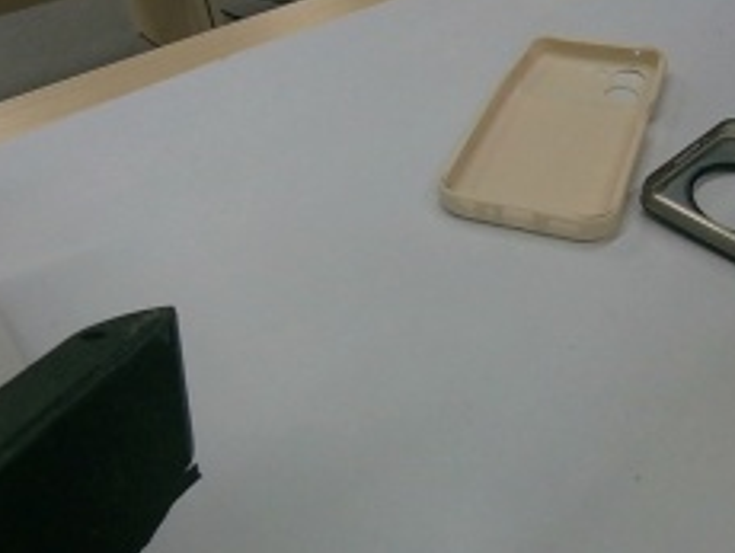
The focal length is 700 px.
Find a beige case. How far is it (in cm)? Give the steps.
Pixel: (541, 167)
Edge pixels: (485, 111), (635, 154)
Apparent size = √((635 − 485)² + (154 − 111)²) = 156 px
Actual size ≈ 8.2 cm
Depth = focal length × actual size ÷ apparent size = 700 × 8.2 ÷ 156 = 36.8 cm
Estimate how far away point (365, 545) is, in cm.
19.9
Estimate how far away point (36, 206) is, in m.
0.323
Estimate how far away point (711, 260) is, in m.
0.285
